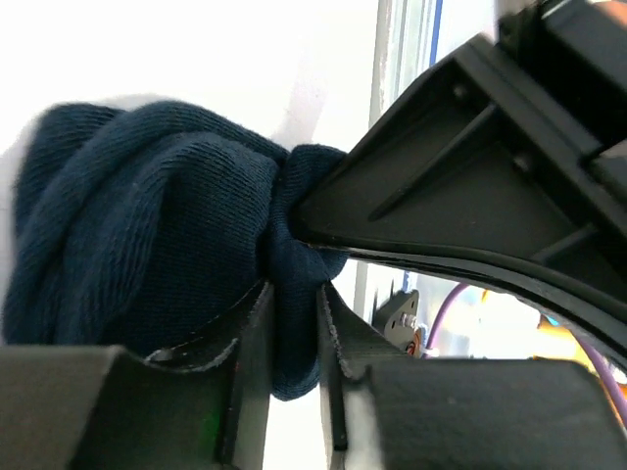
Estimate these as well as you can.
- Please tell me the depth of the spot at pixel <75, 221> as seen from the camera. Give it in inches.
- Around 3.1 inches
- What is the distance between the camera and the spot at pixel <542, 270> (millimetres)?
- Around 89 millimetres
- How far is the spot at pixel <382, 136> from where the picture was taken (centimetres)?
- Around 12.5 centimetres
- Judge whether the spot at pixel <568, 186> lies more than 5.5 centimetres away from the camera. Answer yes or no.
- Yes
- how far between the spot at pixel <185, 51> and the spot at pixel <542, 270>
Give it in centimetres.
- Around 10.7 centimetres
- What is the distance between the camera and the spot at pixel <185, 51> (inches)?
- Around 4.1 inches
